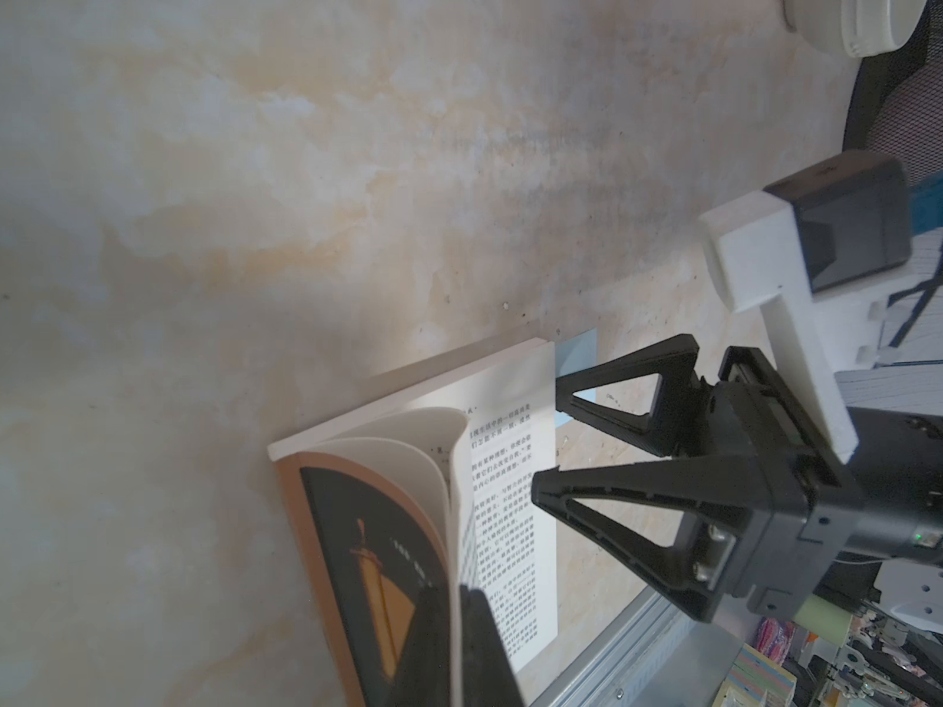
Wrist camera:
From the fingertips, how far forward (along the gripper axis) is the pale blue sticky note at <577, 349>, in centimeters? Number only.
15.6
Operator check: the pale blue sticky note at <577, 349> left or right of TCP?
right
